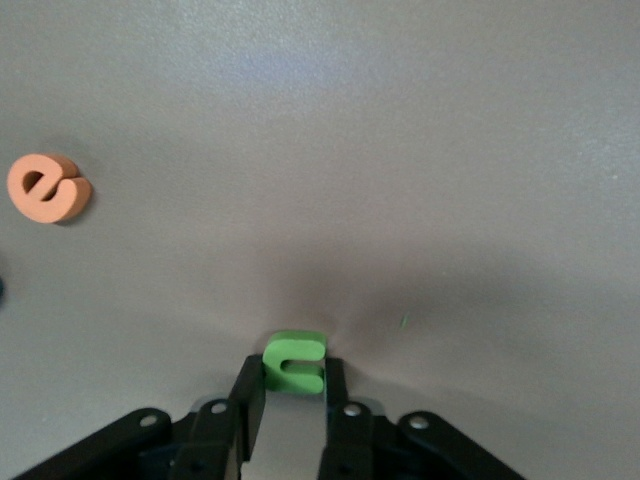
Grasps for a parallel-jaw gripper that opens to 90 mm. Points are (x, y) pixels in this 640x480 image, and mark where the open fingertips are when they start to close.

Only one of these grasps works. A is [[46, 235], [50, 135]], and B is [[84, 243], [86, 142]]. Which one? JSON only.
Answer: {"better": "A", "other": "slips"}

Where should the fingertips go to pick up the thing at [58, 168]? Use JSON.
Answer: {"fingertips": [[42, 123], [65, 247]]}

